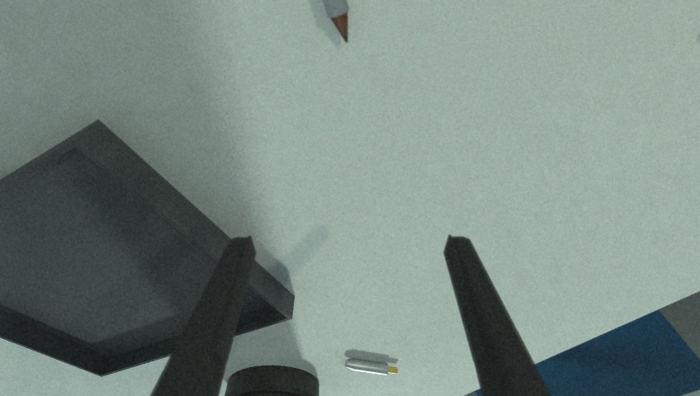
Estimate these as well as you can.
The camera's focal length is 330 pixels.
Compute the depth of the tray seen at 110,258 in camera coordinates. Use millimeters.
191 millimeters
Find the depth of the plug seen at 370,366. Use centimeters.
29.0 centimeters
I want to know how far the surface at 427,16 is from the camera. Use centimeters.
11.6 centimeters
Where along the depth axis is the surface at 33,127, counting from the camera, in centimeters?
13.9 centimeters
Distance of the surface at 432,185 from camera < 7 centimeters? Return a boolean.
False
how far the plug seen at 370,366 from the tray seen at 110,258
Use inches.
8.6 inches
